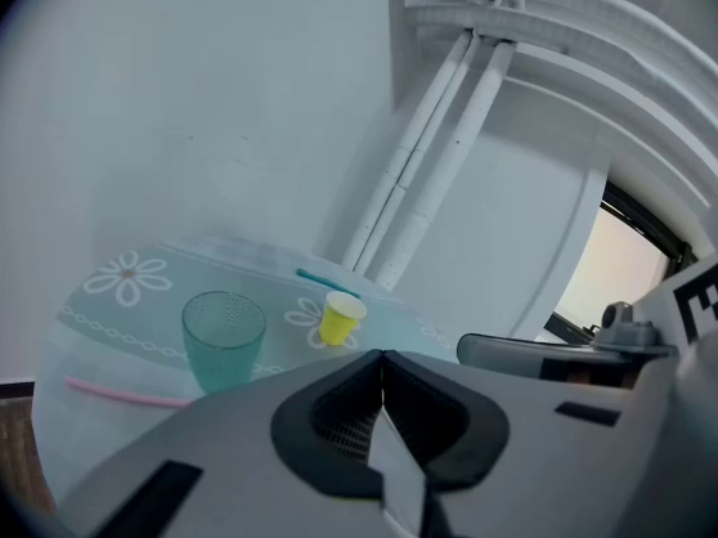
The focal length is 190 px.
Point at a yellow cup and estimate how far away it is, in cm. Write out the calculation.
Position in the image: (345, 310)
Endpoints: (325, 307), (352, 329)
Size in pixels = √((352 − 325)² + (329 − 307)²) = 35 px
Actual size ≈ 5.8 cm
Distance = focal length × actual size / size in pixels = 190 × 5.8 / 35 = 31.5 cm
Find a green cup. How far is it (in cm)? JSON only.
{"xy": [223, 326], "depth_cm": 16.2}
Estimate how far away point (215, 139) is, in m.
0.419
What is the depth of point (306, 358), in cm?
26.5
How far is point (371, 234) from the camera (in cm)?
75.9
